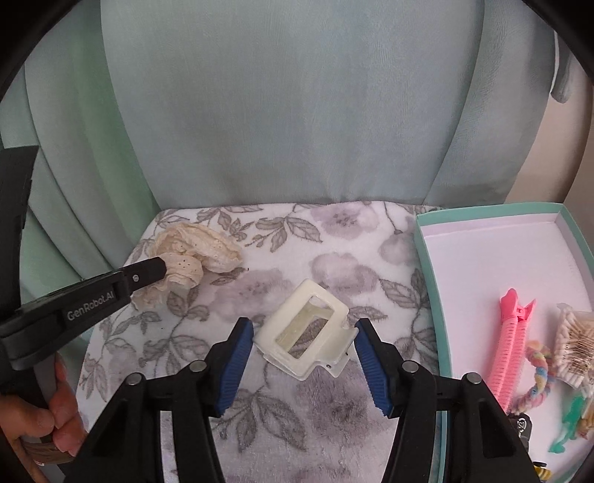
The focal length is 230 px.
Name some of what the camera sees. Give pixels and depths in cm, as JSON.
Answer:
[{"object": "teal box", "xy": [431, 282], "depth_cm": 16.1}, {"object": "pale green curtain", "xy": [297, 112], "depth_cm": 18.2}, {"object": "floral-patterned cushion", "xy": [334, 242], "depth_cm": 23.7}]

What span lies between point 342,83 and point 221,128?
0.430 feet

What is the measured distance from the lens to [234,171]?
0.25 m

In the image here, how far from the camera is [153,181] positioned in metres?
0.27

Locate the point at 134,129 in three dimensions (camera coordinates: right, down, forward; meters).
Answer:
(-0.205, -0.164, 0.190)

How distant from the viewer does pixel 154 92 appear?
6.07 inches

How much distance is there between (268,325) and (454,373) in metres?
0.14

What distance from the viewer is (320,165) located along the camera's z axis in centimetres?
23.2

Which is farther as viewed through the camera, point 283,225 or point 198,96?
point 283,225

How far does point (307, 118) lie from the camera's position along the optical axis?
0.615 feet

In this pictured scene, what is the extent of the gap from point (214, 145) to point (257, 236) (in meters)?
0.12

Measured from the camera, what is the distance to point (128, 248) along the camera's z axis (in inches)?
10.99

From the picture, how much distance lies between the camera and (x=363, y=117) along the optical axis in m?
0.17

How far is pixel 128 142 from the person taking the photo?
214mm

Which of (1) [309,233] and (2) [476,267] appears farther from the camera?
(1) [309,233]

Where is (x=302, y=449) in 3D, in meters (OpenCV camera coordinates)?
(0.001, 0.132, 0.122)

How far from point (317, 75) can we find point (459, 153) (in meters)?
0.16
